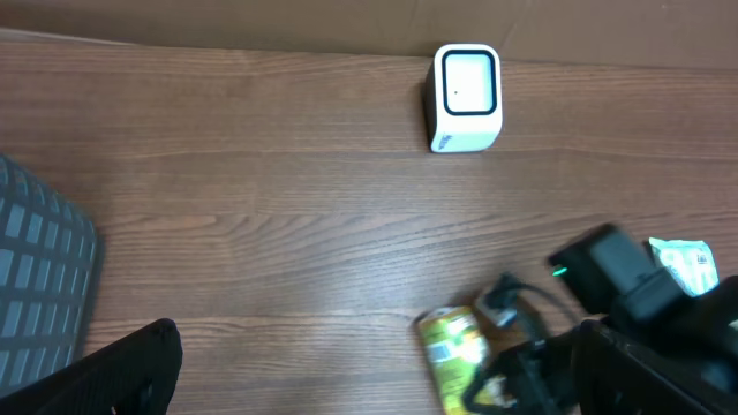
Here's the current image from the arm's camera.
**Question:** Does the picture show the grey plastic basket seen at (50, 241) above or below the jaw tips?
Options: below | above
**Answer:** above

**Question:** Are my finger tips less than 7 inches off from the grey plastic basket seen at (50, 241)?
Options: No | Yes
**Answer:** No

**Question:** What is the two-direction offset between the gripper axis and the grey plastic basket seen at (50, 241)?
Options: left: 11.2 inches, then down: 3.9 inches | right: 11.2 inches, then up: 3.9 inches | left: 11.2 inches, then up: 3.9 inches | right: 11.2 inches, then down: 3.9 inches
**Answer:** left: 11.2 inches, then down: 3.9 inches

